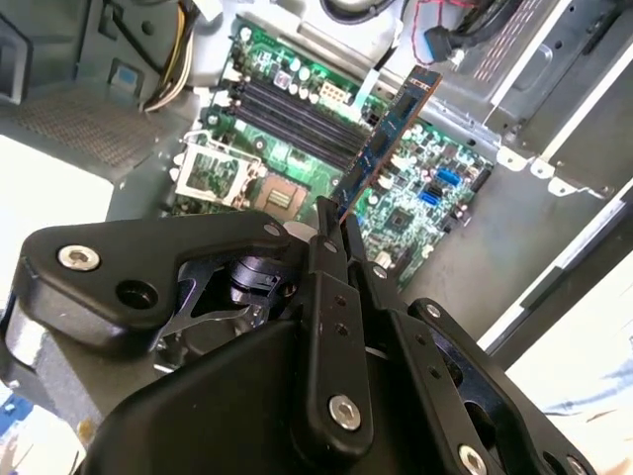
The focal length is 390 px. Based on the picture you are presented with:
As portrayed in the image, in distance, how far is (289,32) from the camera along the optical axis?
0.30m

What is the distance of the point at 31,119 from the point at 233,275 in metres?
0.19

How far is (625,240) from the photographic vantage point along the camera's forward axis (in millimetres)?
202

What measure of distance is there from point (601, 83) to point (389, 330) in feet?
0.58

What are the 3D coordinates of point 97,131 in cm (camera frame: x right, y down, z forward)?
(-13.8, -6.7, 24.6)

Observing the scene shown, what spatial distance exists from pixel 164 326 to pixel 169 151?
0.26 m

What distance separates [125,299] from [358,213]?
31.0cm

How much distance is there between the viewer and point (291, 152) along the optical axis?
0.34 metres

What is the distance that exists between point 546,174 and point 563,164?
97 millimetres

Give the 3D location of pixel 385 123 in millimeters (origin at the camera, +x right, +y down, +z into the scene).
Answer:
(28, -45, 155)

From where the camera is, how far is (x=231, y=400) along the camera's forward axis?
63 mm

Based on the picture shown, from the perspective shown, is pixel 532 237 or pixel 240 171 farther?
pixel 240 171

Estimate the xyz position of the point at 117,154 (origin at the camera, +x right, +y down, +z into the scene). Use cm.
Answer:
(-11.9, -4.9, 23.3)

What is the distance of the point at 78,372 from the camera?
0.06 meters

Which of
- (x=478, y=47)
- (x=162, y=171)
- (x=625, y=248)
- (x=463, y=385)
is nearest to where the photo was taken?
(x=463, y=385)

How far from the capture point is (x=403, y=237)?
0.38 metres

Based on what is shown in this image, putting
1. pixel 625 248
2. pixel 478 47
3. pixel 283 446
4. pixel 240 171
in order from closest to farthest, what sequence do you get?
pixel 283 446 < pixel 625 248 < pixel 478 47 < pixel 240 171

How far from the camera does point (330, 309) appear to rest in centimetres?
8.8

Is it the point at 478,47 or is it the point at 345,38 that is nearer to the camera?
the point at 478,47

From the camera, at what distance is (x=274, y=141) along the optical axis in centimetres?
33.7

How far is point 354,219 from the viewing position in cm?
15.7

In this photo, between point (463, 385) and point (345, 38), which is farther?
point (345, 38)

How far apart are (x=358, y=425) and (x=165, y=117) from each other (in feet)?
1.03
